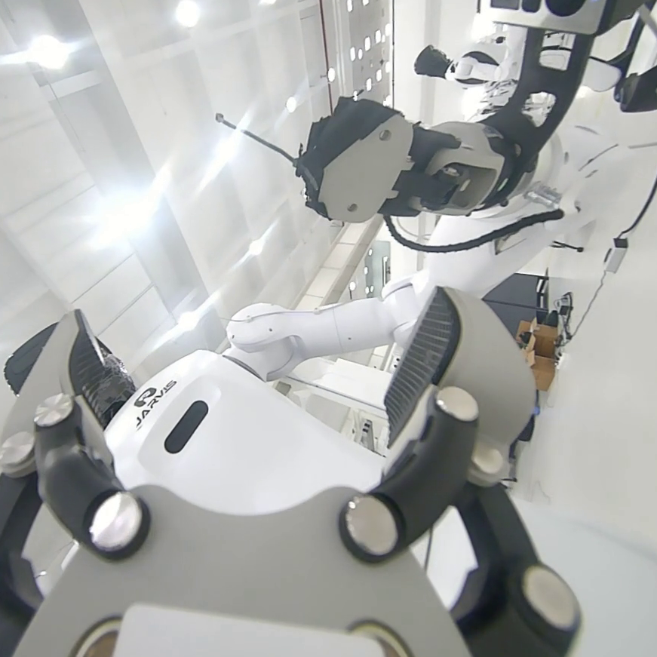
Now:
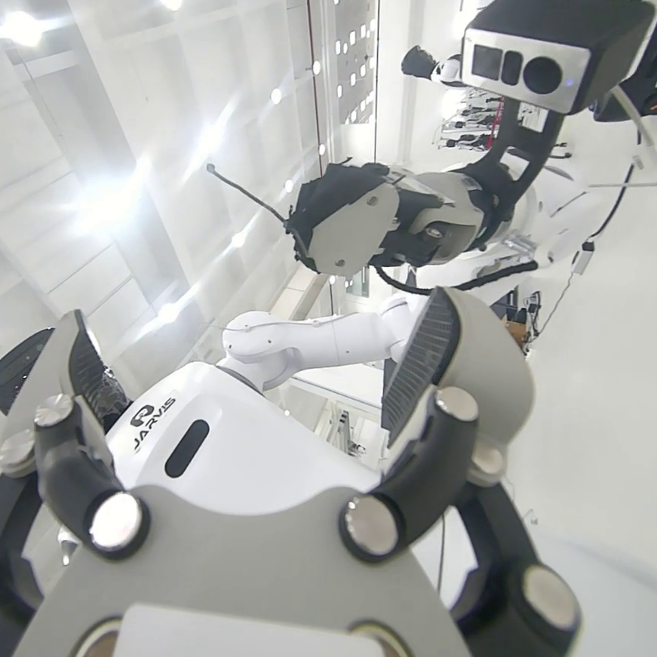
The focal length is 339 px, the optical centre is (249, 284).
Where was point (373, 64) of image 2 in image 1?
[389, 68]
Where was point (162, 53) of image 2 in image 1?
[179, 68]
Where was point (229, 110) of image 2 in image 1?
[246, 121]
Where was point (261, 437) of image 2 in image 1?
[259, 418]
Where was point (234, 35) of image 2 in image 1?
[249, 48]
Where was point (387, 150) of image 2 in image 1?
hidden
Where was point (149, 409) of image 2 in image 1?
[152, 391]
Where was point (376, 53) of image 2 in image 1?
[392, 57]
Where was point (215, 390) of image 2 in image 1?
[216, 374]
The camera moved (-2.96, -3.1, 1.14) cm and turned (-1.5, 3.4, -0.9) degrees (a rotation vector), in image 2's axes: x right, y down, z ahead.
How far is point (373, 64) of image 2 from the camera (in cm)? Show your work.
Match in image 1: (389, 68)
Lens distortion: small
With the camera's turn undone = (389, 68) rotated by (1.5, -3.4, 0.9) degrees = (372, 63)
Shift in x = 372 - 373 = -1 px, too small to triangulate
Depth: about 636.6 cm
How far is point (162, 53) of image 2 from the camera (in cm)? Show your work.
Match in image 1: (179, 68)
Lens distortion: small
With the camera's turn undone = (179, 68) rotated by (1.5, -3.4, 0.9) degrees = (160, 51)
Shift in x = 160 - 162 = -2 px, too small to triangulate
Depth: about 373.8 cm
